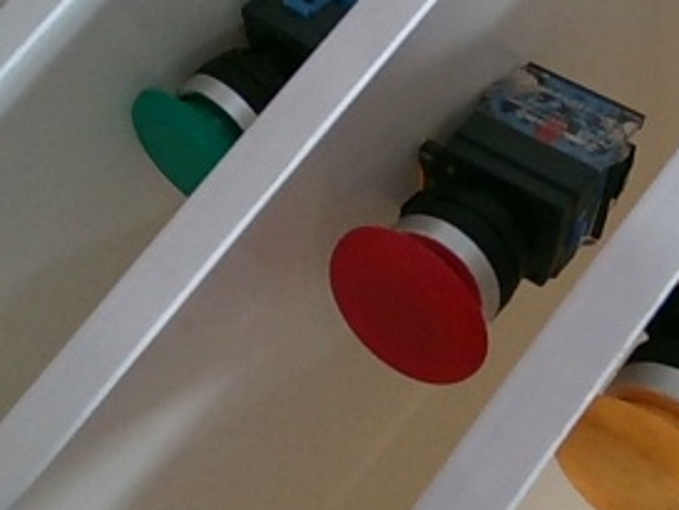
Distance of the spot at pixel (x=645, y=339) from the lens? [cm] 17.5 cm
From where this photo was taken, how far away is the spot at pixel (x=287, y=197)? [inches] 7.4 in
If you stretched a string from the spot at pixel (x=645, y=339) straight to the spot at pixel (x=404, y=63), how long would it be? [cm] 7.1 cm
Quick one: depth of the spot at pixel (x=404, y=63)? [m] 0.190 m
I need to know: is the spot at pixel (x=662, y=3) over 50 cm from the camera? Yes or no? no
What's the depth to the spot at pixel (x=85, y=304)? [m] 0.264 m
